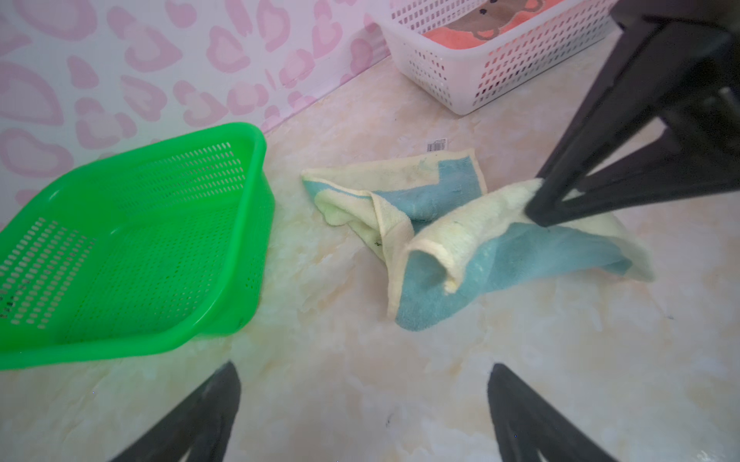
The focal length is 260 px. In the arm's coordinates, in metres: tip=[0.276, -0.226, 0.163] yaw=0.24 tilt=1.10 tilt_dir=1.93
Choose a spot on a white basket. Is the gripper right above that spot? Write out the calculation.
White basket: at (466, 77)
Where the gripper would land: (403, 407)
Error right in the picture: about 0.119 m
Error up in the picture: about 0.309 m
Picture right, in the arm's axes = (cos(yaw), sin(yaw)) = (cos(0.24), sin(0.24)) = (0.971, 0.238)
Picture up, in the arm's axes = (-sin(yaw), cos(yaw)) = (-0.238, 0.971)
Move = error right * picture right + error up * picture up = 0.119 * (0.971, 0.238) + 0.309 * (-0.238, 0.971) = (0.042, 0.328) m
Target = tip + move = (0.276, -0.226) + (0.042, 0.328) = (0.318, 0.102) m
Distance to move = sqrt(0.042^2 + 0.328^2) = 0.331 m
Lined up (within 0.02 m)? 0.331 >= 0.02, so no
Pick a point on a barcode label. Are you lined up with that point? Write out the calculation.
Barcode label: at (438, 145)
Where the gripper would land: (403, 407)
Error right in the picture: about 0.081 m
Error up in the picture: about 0.289 m
Picture right, in the arm's axes = (cos(yaw), sin(yaw)) = (cos(0.24), sin(0.24)) = (0.971, 0.238)
Picture up, in the arm's axes = (-sin(yaw), cos(yaw)) = (-0.238, 0.971)
Move = error right * picture right + error up * picture up = 0.081 * (0.971, 0.238) + 0.289 * (-0.238, 0.971) = (0.010, 0.300) m
Target = tip + move = (0.276, -0.226) + (0.010, 0.300) = (0.286, 0.074) m
Distance to move = sqrt(0.010^2 + 0.300^2) = 0.300 m
Lined up (within 0.02 m)? 0.300 >= 0.02, so no
